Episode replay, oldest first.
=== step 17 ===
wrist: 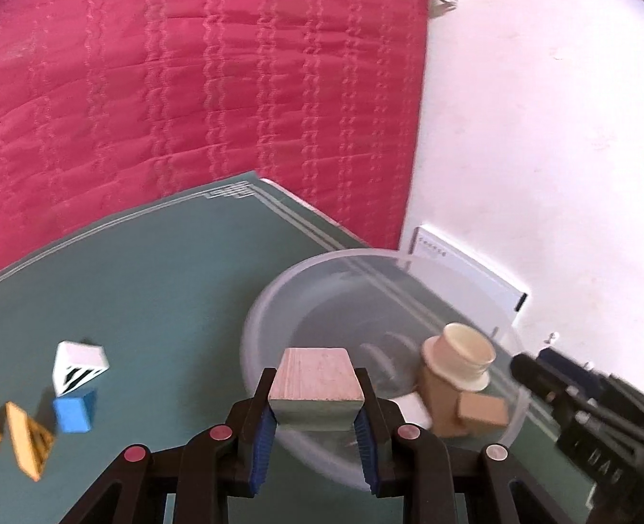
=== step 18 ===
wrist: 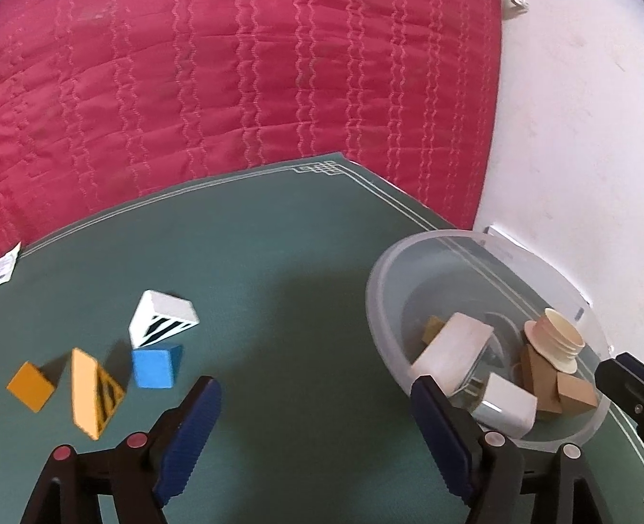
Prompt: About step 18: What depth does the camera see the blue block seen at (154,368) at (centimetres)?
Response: 16.9

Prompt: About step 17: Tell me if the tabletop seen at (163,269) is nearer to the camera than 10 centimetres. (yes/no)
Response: no

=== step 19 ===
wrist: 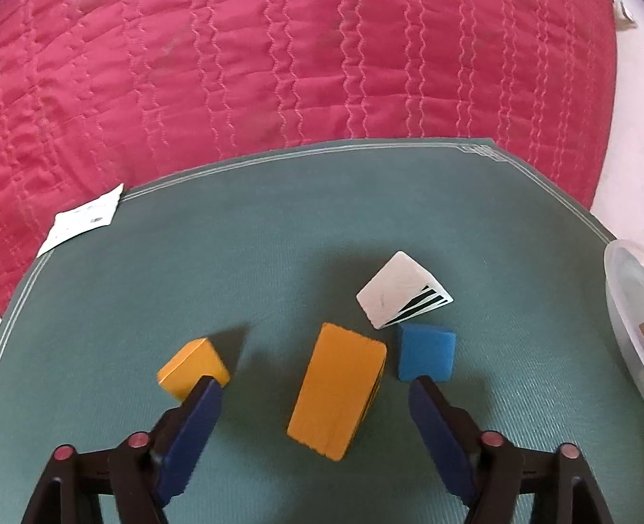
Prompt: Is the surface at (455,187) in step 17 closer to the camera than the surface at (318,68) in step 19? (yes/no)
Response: no

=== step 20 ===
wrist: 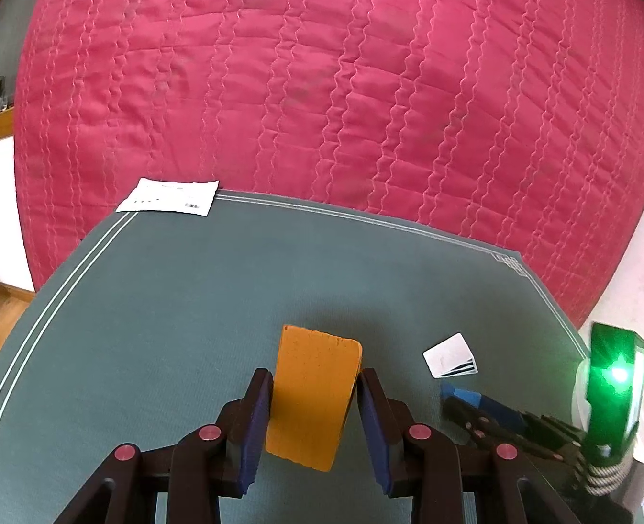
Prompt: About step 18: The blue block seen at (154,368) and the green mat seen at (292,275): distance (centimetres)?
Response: 14.5

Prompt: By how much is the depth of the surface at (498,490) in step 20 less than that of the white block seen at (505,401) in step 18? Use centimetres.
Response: 9.7

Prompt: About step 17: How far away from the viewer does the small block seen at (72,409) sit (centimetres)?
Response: 14.0

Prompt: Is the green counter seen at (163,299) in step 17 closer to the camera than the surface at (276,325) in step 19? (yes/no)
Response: no

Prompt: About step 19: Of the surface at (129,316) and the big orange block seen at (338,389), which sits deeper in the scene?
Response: surface at (129,316)

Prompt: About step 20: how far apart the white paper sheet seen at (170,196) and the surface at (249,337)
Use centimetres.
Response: 29.4

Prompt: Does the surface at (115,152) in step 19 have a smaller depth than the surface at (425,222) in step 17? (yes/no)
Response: yes

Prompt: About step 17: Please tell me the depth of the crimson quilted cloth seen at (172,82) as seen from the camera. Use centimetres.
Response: 37.8

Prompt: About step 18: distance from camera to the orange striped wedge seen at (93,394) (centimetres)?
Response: 13.1

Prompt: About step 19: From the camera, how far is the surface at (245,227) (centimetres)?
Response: 26.0

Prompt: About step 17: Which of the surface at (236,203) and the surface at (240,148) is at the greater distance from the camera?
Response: surface at (240,148)

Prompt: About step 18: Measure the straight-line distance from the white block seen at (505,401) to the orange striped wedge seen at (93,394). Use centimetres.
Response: 26.0

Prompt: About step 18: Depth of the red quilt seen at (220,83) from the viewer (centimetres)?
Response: 40.0

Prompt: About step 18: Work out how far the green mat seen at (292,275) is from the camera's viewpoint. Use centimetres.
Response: 26.9

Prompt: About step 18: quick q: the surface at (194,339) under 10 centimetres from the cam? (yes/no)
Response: no

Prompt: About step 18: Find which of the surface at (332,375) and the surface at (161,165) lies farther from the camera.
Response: surface at (161,165)

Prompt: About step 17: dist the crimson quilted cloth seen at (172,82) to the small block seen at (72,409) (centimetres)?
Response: 47.5

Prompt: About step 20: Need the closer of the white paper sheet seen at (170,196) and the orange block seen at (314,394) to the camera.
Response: orange block

